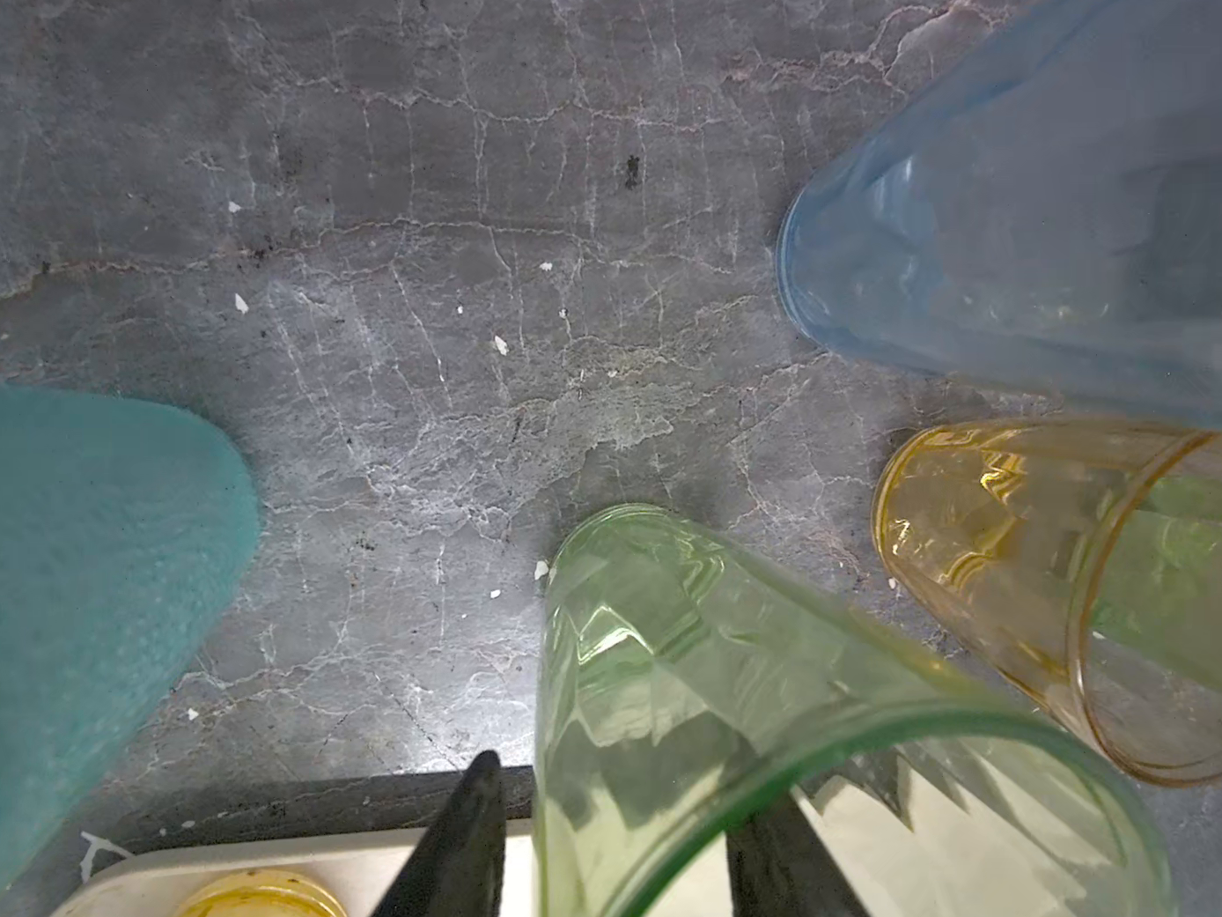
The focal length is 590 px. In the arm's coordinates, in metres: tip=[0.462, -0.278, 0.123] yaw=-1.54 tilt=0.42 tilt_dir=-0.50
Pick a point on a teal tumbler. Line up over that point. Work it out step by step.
Teal tumbler: pixel (3, 571)
Going straight down, the gripper lands at: (550, 591)
Error right in the image: about -0.079 m
Error up in the image: about 0.039 m
Image right, in the arm's axes = (cos(yaw), sin(yaw)) = (cos(-1.54), sin(-1.54)) = (0.031, -1.000)
Image up, in the arm's axes = (-sin(yaw), cos(yaw)) = (1.000, 0.031)
Move = error right * image right + error up * image up = -0.079 * (0.031, -1.000) + 0.039 * (1.000, 0.031) = (0.037, 0.080) m
Goal = tip + move = (0.462, -0.278) + (0.037, 0.080) = (0.499, -0.198) m
Length of the move = sqrt(0.037^2 + 0.080^2) = 0.088 m
Lined up to begin with (within 0.02 m)? 0.088 >= 0.02, so no
